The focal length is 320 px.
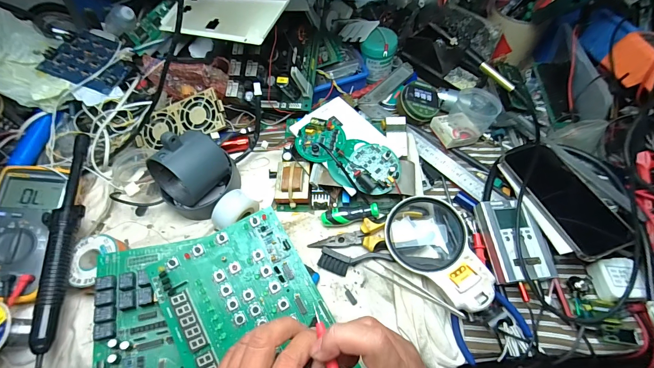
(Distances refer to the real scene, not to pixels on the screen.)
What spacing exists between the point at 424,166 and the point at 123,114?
0.47 meters

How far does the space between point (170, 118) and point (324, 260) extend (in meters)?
0.32

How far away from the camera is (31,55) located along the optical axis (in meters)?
0.51

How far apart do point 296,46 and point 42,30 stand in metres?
0.44

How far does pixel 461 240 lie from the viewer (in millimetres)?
396

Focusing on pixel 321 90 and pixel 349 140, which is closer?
pixel 349 140

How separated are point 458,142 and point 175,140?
402 mm

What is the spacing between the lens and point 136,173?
50.7cm

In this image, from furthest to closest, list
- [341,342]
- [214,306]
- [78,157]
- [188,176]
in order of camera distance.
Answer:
1. [78,157]
2. [188,176]
3. [214,306]
4. [341,342]

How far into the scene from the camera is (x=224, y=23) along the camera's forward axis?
420mm

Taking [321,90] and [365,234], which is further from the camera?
[321,90]

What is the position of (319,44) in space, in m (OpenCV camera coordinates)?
(-0.012, -0.223, 0.519)

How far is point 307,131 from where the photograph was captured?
1.528 ft

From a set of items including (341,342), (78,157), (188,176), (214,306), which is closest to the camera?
(341,342)

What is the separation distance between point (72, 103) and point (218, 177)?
30.7 centimetres

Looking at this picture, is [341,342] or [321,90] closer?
[341,342]

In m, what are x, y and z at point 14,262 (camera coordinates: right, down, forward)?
(-0.390, 0.097, 0.405)

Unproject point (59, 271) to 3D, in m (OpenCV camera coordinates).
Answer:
(-0.322, 0.105, 0.391)

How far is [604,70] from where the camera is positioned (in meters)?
0.44

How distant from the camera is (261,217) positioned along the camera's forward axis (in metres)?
0.41

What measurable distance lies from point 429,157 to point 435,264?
0.569 feet

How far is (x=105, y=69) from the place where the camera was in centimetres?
52.0

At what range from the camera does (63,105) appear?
527mm
